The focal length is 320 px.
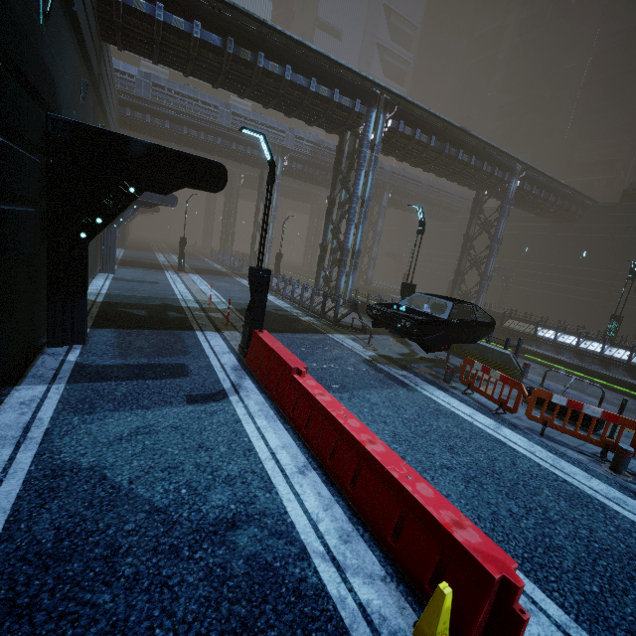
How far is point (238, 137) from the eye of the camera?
2784cm

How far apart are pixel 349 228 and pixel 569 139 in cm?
4792

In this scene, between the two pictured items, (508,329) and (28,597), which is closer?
(28,597)

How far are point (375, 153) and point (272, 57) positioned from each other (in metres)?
6.87

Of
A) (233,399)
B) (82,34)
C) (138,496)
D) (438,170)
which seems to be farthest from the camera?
(438,170)

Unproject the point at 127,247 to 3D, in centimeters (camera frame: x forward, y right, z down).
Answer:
(3494, -2091, -770)

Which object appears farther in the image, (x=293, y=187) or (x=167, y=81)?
(x=293, y=187)

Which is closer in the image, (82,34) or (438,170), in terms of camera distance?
(82,34)

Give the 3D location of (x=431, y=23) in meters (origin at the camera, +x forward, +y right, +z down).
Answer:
(63.62, 22.77, -58.95)

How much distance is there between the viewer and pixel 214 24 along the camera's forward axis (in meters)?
13.0

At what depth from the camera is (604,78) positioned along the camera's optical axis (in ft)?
129

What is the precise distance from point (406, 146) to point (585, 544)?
20448mm

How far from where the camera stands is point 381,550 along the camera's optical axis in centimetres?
368

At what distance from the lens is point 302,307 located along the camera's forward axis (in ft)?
57.5

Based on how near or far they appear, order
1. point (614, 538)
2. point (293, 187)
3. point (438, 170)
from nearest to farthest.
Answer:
point (614, 538)
point (438, 170)
point (293, 187)

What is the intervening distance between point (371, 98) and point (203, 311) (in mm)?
14344

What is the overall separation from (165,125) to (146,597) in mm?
30510

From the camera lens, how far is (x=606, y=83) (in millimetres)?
39250

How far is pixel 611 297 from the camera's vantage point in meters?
28.9

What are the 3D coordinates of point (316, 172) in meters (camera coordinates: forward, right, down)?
(32.16, -0.15, -14.72)

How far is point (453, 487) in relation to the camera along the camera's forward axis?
495cm

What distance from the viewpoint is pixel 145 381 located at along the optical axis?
21.6 feet

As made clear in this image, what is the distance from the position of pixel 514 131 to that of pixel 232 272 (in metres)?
49.0
